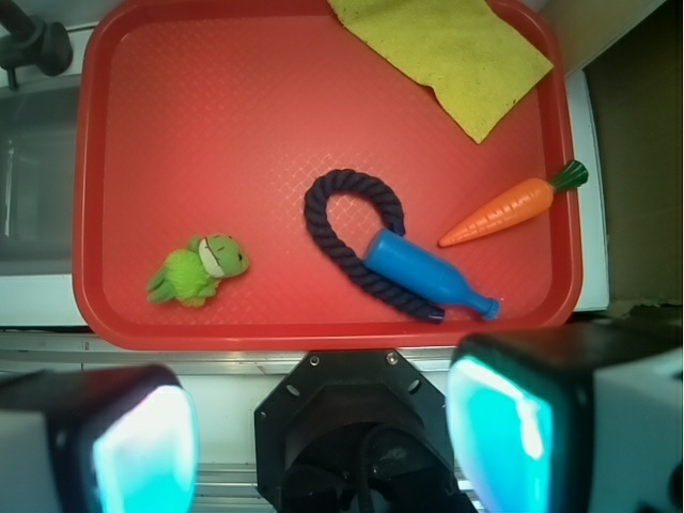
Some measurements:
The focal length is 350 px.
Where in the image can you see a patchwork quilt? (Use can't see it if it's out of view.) can't see it
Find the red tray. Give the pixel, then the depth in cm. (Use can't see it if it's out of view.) [214, 107], 30 centimetres
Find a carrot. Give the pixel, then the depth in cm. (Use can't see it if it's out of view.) [503, 211], 28 centimetres
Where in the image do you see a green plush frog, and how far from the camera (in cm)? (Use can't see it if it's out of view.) [198, 267], 27 centimetres
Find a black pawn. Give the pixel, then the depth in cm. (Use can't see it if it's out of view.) can't see it
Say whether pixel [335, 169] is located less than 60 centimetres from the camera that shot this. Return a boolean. True
